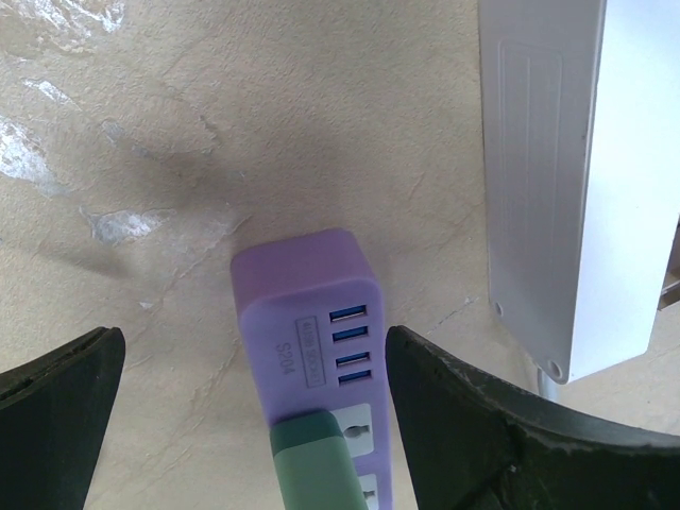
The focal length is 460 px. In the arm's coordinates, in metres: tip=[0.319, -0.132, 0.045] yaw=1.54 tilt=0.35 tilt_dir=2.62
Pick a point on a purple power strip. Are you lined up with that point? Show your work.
Purple power strip: at (305, 287)
Going straight down, the gripper lands at: (252, 332)
Gap right in the image ≈ 0.019 m
Gap up in the image ≈ 0.015 m
Image right, in the arm's axes = (cos(yaw), sin(yaw)) = (cos(1.54), sin(1.54)) = (0.031, 1.000)
Image up, in the arm's axes = (-sin(yaw), cos(yaw)) = (-1.000, 0.031)
Move = gap right × image right + gap up × image up = 0.019 × (0.031, 1.000) + 0.015 × (-1.000, 0.031) = (-0.014, 0.019) m
Target = tip + move = (0.319, -0.132) + (-0.014, 0.019) = (0.305, -0.113) m
Distance to move = √((-0.014)² + 0.019²) = 0.024 m
Lined up (within 0.02 m)? 0.024 ≥ 0.02, so no
